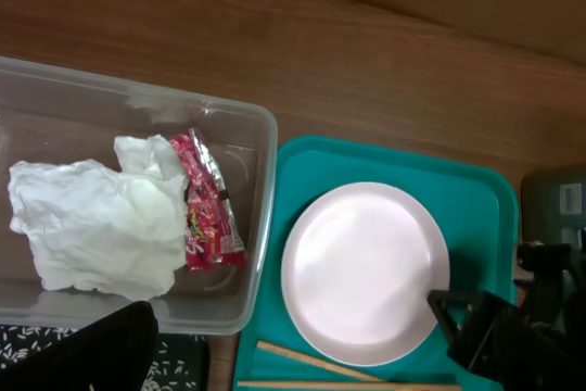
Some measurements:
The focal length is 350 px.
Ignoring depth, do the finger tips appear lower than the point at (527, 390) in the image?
no
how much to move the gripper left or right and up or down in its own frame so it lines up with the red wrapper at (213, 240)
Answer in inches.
left: 4.4 inches, down: 4.8 inches
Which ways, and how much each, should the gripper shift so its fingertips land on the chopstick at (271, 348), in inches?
left: 2.2 inches, down: 8.8 inches, forward: 7.2 inches
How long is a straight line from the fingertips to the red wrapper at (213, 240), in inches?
10.9 inches
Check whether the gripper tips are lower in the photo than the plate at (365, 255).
yes
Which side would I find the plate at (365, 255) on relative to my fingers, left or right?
right
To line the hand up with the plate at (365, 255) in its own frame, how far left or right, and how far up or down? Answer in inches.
right: 1.7 inches, down: 6.3 inches
